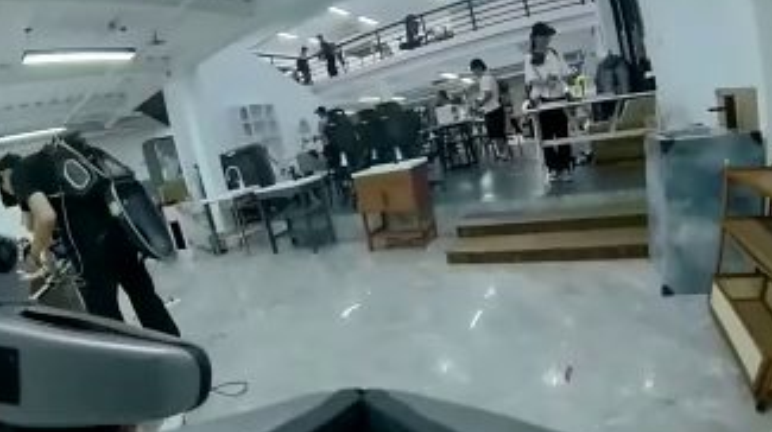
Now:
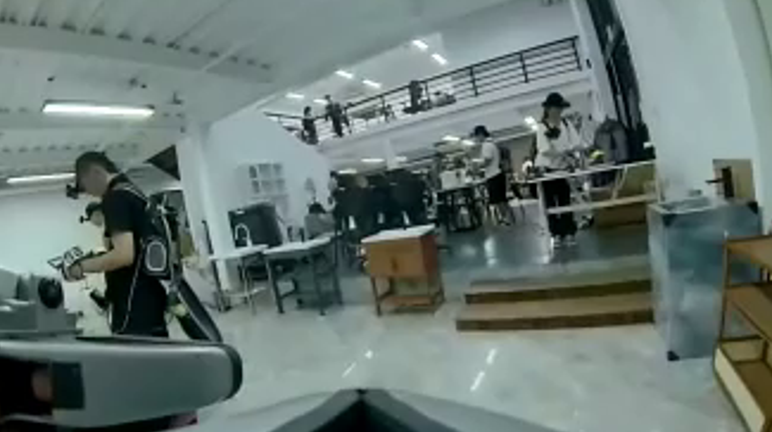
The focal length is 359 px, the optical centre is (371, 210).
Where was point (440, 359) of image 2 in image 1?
[431, 292]
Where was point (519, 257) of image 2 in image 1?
[514, 192]
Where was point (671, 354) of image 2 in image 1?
[665, 289]
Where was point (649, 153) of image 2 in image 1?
[650, 84]
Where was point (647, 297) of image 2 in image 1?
[642, 232]
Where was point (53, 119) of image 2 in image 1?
[35, 72]
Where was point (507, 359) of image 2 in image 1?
[497, 292]
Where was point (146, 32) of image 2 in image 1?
out of view
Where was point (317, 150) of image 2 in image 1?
[311, 91]
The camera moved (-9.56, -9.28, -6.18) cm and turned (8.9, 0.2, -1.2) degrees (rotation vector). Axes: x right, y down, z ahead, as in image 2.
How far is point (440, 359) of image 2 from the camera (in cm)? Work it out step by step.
Match in image 1: (431, 292)
Lens distortion: too large to triangulate
Depth by eye ≈ 224.0 cm
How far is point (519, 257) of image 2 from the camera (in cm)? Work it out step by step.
Match in image 1: (514, 192)
Lens distortion: small
Corrected for the turn = (514, 192) rotated by (-8.9, -0.2, 1.2) degrees = (513, 251)
Shift in x = 513 - 519 = -6 px, too small to triangulate
Depth by eye ≈ 331.5 cm
